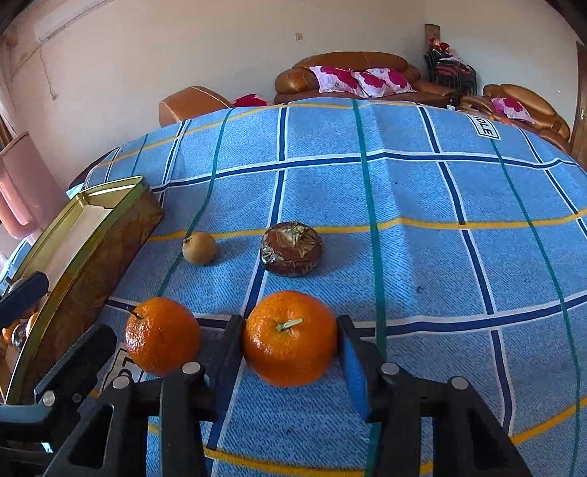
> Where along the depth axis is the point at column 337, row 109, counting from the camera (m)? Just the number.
0.237
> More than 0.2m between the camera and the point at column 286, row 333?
no
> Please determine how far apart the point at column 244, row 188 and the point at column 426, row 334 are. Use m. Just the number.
0.197
